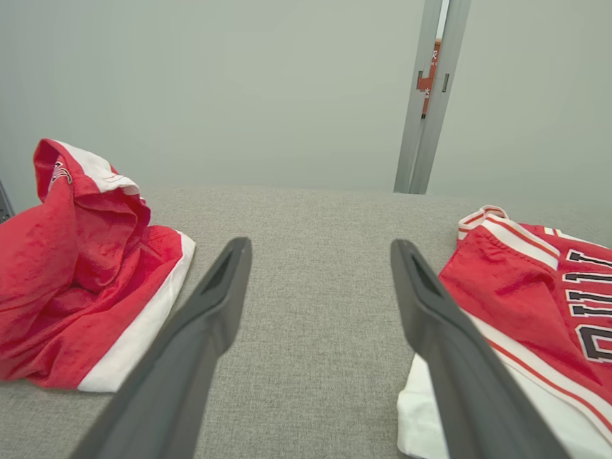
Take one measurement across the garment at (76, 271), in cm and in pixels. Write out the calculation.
Actual size ≈ 15.4 cm
Edge pixels: (7, 379), (133, 183)
Size in the image = sqrt((133 - 7)^2 + (379 - 183)^2) = 233 px
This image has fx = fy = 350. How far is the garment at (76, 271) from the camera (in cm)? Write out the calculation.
Distance = focal length * actual size / size in the image = 350 * 15.4 / 233 = 23.1 cm
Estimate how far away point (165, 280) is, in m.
0.274
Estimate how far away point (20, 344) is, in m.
0.202
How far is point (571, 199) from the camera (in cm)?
79.3
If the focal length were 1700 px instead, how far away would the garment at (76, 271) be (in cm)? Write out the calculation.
Distance = focal length * actual size / size in the image = 1700 * 15.4 / 233 = 112.4 cm
